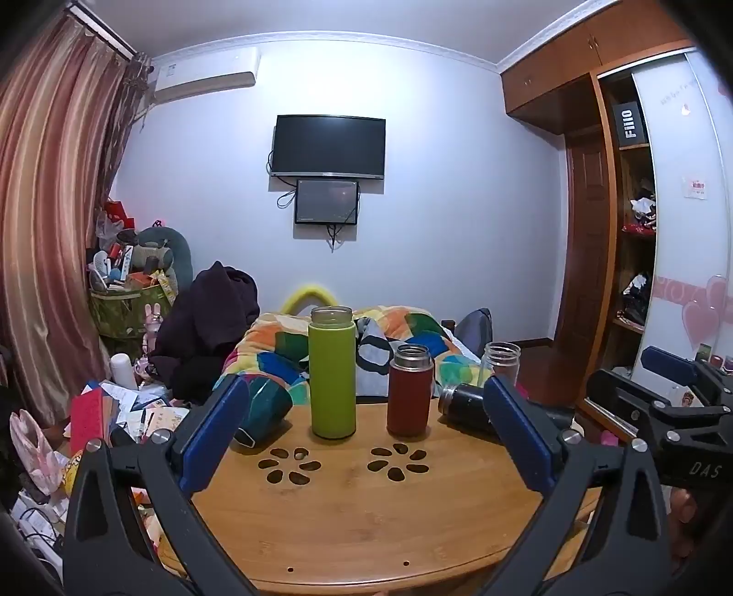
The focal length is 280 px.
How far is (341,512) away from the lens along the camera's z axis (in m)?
0.225

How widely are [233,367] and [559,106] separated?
8.413ft

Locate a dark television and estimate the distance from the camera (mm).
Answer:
[328, 146], 1639 mm

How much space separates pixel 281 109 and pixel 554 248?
8.303 ft

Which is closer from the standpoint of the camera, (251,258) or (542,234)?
(251,258)

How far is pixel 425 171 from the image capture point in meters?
1.828

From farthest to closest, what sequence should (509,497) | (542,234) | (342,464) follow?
(542,234) → (342,464) → (509,497)

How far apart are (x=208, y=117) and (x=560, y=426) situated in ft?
7.745

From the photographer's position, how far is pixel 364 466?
303 mm

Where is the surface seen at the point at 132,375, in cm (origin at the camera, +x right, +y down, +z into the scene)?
(-83.2, 27.9, 70.9)

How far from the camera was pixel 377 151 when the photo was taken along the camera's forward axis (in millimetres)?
1698

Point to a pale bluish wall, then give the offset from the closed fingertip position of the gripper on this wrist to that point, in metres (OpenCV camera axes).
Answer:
[435, 193], offset (0.491, -0.768, 1.745)

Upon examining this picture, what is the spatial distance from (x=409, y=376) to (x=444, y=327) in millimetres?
1101

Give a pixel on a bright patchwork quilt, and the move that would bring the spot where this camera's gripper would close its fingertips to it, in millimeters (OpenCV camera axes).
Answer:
(274,348), offset (-297, 132, 734)

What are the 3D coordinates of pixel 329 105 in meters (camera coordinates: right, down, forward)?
(-0.263, -1.325, 1.620)

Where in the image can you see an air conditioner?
[206,76]

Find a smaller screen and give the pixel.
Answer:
[326, 201]

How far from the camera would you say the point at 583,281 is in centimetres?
189.1

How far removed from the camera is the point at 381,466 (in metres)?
0.302

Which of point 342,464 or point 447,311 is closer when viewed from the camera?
point 342,464

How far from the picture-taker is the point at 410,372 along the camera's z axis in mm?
353

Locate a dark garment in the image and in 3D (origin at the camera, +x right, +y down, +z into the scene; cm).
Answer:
(211,316), at (-56.0, 7.1, 90.4)

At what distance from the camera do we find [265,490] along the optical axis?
24.4cm
